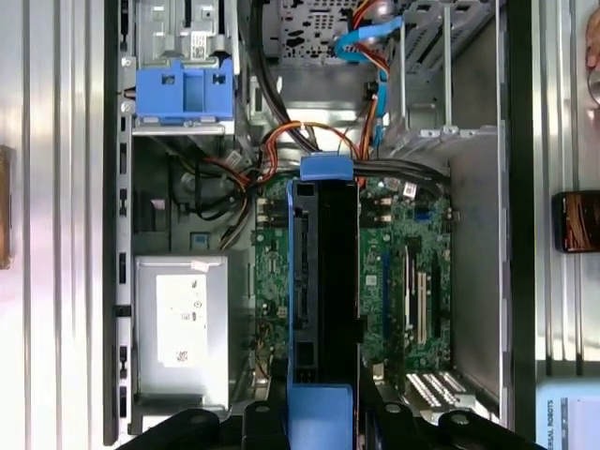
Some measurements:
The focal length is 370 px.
Q: Is the green circuit board at [405, 234] found to the left or right of the white sticker at [182, 332] in this wrist-cam image? Return JSON.
A: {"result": "right"}
Q: For grasp planning: is the width of the white sticker at [182, 332] less than 0.1 m? Return JSON.
A: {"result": true}
Q: To get the white sticker at [182, 332] to the green circuit board at [405, 234], which way does it have to go in the frame: down or up? Return JSON.
A: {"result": "up"}
